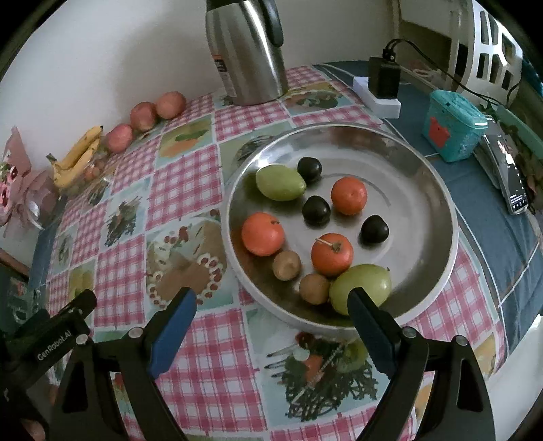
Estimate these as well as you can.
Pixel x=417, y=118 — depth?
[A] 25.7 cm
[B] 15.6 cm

[A]

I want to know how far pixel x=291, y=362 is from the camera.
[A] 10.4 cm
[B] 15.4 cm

[B]

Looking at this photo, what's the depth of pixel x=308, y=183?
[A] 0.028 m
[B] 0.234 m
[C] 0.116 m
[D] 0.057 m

[B]

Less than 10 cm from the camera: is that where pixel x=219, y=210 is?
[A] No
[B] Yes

[A]

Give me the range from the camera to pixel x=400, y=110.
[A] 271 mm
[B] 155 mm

[A]

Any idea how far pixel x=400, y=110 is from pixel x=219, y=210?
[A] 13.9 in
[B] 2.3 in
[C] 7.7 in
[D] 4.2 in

[A]

